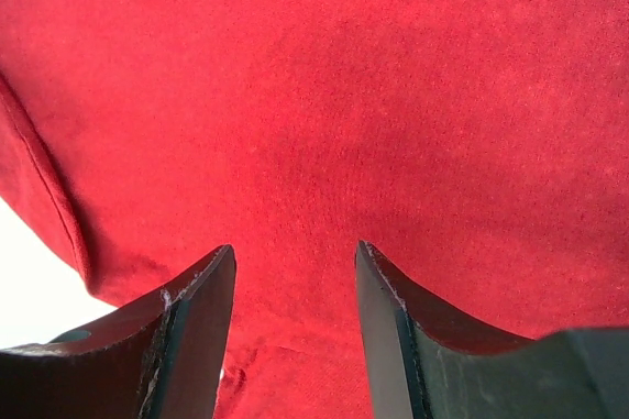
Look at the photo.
How far apart sideways are the gripper tips and the red cloth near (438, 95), and in what direction?

right 5.9 centimetres

Does the TCP fall short of the red cloth after 4 centimetres along its heading?

yep

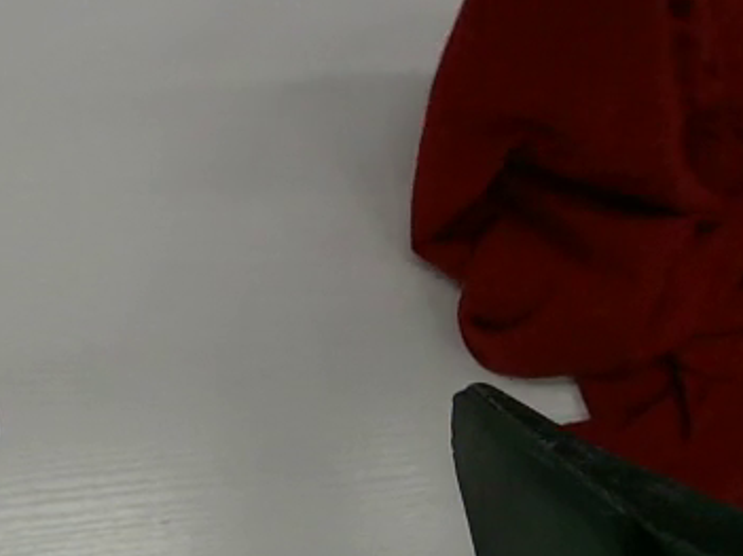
How far apart sideways are the gripper tips and the red cloth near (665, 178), and in what direction?

right 17.4 centimetres

Does the TCP fall short of the red cloth after 30 centimetres along its heading?

nope

